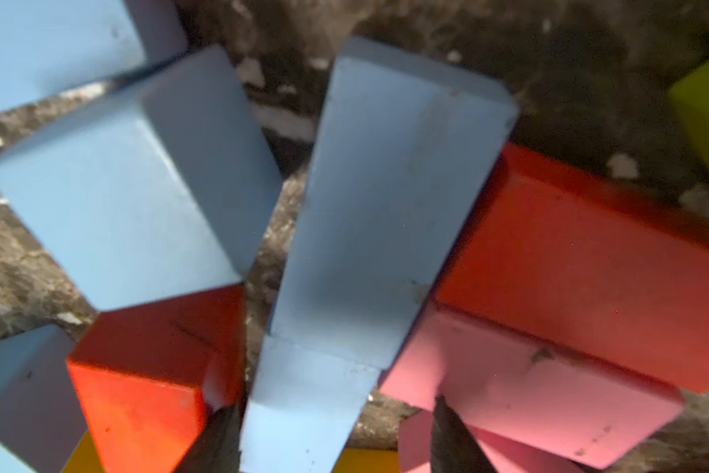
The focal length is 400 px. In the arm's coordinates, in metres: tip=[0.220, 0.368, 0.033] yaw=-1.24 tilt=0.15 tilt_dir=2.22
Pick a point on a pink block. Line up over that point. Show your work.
Pink block: at (529, 388)
Spot straight below the gripper: (336, 400)
Gap right in the image: about 0.042 m
Gap up in the image: about 0.014 m
Image right, in the arm's axes = (cos(yaw), sin(yaw)) = (cos(-1.24), sin(-1.24)) = (0.325, -0.946)
Image up, in the arm's axes = (-sin(yaw), cos(yaw)) = (0.946, 0.325)
Move = gap right * image right + gap up * image up = 0.042 * (0.325, -0.946) + 0.014 * (0.946, 0.325) = (0.027, -0.035) m
Goal = tip + move = (0.220, 0.368) + (0.027, -0.035) = (0.247, 0.333) m
Distance to move = sqrt(0.027^2 + (-0.035)^2) = 0.044 m
Already lined up (within 0.02 m)? 0.044 >= 0.02, so no
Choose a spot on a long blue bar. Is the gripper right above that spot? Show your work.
Long blue bar: at (382, 202)
Spot straight below the gripper: (336, 400)
Gap right in the image: about 0.007 m
Gap up in the image: about 0.056 m
Image right, in the arm's axes = (cos(yaw), sin(yaw)) = (cos(-1.24), sin(-1.24)) = (0.325, -0.946)
Image up, in the arm's axes = (-sin(yaw), cos(yaw)) = (0.946, 0.325)
Move = gap right * image right + gap up * image up = 0.007 * (0.325, -0.946) + 0.056 * (0.946, 0.325) = (0.055, 0.012) m
Goal = tip + move = (0.220, 0.368) + (0.055, 0.012) = (0.275, 0.380) m
Distance to move = sqrt(0.055^2 + 0.012^2) = 0.056 m
Lined up (within 0.02 m)? 0.056 >= 0.02, so no
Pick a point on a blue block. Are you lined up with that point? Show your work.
Blue block: at (308, 418)
Spot straight below the gripper: (336, 400)
Gap right in the image: about -0.008 m
Gap up in the image: about -0.009 m
Image right, in the arm's axes = (cos(yaw), sin(yaw)) = (cos(-1.24), sin(-1.24)) = (0.325, -0.946)
Image up, in the arm's axes = (-sin(yaw), cos(yaw)) = (0.946, 0.325)
Move = gap right * image right + gap up * image up = -0.008 * (0.325, -0.946) + (-0.009) * (0.946, 0.325) = (-0.011, 0.005) m
Goal = tip + move = (0.220, 0.368) + (-0.011, 0.005) = (0.209, 0.373) m
Distance to move = sqrt((-0.011)^2 + 0.005^2) = 0.012 m
Lined up (within 0.02 m)? 0.012 < 0.02, so yes
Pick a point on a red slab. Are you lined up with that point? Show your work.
Red slab: at (615, 264)
Spot straight below the gripper: (336, 400)
Gap right in the image: about 0.048 m
Gap up in the image: about 0.048 m
Image right, in the arm's axes = (cos(yaw), sin(yaw)) = (cos(-1.24), sin(-1.24)) = (0.325, -0.946)
Image up, in the arm's axes = (-sin(yaw), cos(yaw)) = (0.946, 0.325)
Move = gap right * image right + gap up * image up = 0.048 * (0.325, -0.946) + 0.048 * (0.946, 0.325) = (0.061, -0.030) m
Goal = tip + move = (0.220, 0.368) + (0.061, -0.030) = (0.281, 0.338) m
Distance to move = sqrt(0.061^2 + (-0.030)^2) = 0.068 m
Lined up (within 0.02 m)? 0.068 >= 0.02, so no
